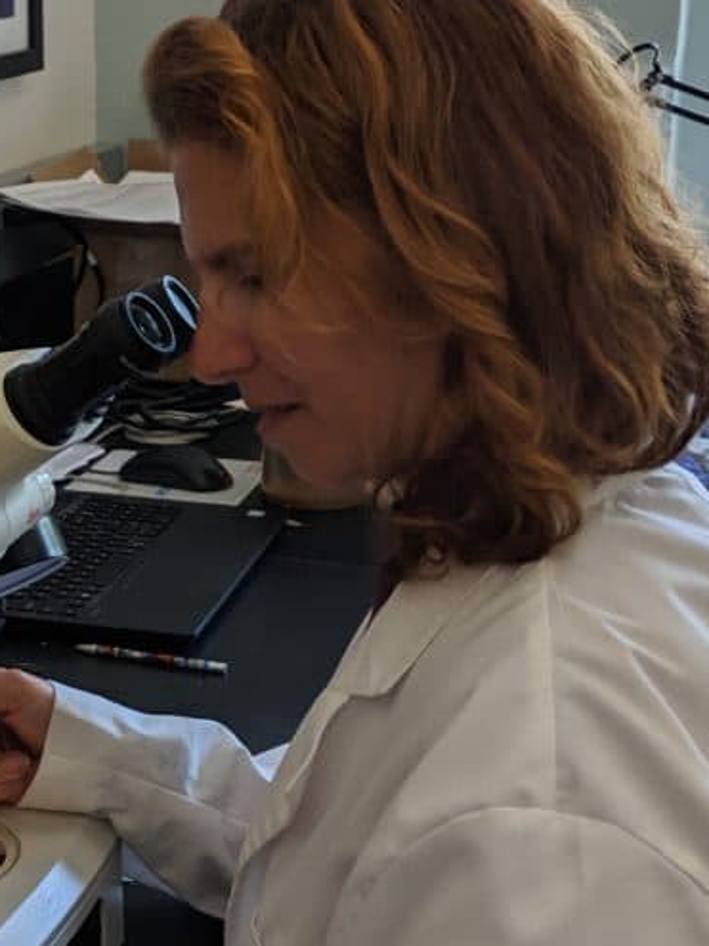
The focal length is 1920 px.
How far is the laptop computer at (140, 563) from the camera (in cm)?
181.1
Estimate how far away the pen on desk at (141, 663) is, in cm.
164.2
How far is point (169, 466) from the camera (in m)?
2.101
